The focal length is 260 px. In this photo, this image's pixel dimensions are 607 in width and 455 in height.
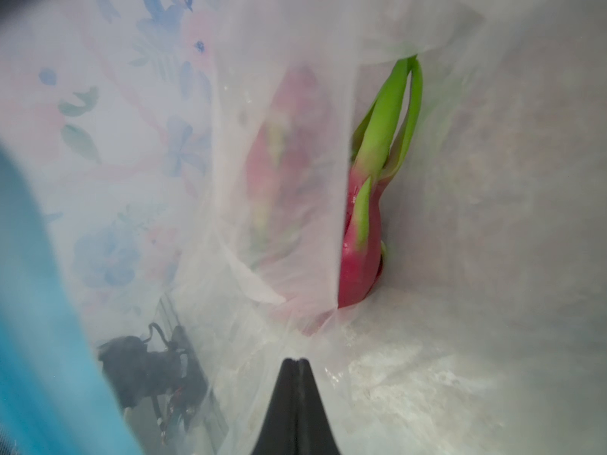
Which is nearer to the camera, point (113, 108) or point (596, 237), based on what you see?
point (596, 237)

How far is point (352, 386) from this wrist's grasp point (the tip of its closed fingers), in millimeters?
140

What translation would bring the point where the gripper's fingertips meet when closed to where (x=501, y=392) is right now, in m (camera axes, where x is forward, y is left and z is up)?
(0.046, -0.109, -0.033)

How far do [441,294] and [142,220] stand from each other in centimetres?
68.6

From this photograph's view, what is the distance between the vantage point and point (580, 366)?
12.3 centimetres

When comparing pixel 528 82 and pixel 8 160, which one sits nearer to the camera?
pixel 528 82

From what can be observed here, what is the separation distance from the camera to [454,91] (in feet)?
0.666

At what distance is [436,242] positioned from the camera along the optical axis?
186 mm

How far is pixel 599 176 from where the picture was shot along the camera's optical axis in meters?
0.133

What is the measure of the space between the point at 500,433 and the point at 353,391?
0.098 meters

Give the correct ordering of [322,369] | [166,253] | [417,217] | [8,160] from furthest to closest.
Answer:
[166,253] → [8,160] → [322,369] → [417,217]

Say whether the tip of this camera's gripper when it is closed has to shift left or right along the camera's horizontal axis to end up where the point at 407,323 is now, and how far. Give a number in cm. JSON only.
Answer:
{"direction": "right", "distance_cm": 7.7}

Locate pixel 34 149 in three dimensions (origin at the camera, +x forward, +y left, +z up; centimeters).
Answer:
(50.8, 54.9, 14.8)

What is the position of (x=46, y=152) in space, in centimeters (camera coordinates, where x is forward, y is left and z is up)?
(51.8, 53.5, 14.6)

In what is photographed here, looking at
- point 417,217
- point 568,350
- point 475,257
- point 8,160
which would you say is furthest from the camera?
point 8,160

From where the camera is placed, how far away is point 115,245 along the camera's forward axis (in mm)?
621

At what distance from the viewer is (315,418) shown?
0.219 feet

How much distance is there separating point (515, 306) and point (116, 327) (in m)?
0.811

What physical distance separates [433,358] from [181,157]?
69.0cm

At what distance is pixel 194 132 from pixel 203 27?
24.5 centimetres

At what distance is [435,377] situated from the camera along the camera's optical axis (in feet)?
0.545

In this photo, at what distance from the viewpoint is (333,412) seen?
0.231 feet

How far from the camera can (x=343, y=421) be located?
0.214 ft

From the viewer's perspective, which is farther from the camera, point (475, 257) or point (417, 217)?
point (417, 217)

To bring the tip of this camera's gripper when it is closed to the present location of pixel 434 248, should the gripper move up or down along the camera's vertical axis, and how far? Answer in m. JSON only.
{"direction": "up", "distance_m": 0.037}

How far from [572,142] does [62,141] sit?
0.774 metres

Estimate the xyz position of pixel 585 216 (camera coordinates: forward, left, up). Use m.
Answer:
(0.134, -0.144, 0.005)
